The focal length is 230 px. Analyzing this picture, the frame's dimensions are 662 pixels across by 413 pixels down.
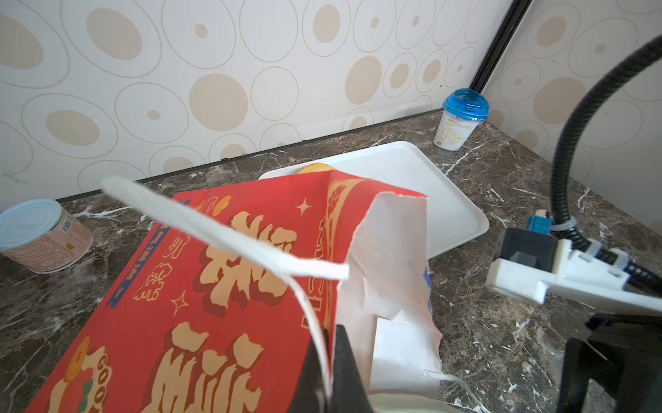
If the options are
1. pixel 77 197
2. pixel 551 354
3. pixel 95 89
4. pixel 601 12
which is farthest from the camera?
pixel 601 12

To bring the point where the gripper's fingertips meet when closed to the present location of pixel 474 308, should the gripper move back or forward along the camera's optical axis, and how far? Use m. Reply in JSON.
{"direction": "forward", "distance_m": 0.247}

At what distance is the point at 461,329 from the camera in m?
0.321

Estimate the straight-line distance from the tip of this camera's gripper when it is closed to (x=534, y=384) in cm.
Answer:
35.8

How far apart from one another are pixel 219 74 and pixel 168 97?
0.311ft

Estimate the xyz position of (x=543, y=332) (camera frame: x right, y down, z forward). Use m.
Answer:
(0.305, 0.166, 0.328)

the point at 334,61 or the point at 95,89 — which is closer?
the point at 95,89

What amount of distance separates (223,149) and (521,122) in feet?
2.701

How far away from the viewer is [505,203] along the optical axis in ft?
1.583

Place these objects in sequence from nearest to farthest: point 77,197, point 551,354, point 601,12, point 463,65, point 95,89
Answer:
point 551,354 → point 95,89 → point 77,197 → point 601,12 → point 463,65

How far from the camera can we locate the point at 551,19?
0.568m

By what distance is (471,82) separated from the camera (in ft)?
2.449

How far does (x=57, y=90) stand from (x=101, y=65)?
0.227ft

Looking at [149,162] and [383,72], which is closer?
[149,162]

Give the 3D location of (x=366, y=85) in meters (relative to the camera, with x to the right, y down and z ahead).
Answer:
(0.096, -0.283, 0.579)

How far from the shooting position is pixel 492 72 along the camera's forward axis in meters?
0.707

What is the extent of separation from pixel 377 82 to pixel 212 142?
0.419 m

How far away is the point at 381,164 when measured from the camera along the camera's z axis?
51.9cm

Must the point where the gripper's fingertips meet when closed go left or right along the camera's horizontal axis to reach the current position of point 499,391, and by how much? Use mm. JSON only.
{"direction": "right", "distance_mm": 209}

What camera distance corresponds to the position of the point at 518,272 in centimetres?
16.2

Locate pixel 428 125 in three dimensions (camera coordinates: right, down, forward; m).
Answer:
(0.280, -0.211, 0.645)

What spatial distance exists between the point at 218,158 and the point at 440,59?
2.048ft

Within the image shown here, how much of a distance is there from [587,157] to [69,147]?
109.7 cm

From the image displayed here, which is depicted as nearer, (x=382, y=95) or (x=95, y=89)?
(x=95, y=89)

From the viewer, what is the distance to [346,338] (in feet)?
0.274

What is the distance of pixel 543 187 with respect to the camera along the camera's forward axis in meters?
0.522

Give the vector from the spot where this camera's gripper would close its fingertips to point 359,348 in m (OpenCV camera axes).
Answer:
(0.022, 0.037, 0.060)
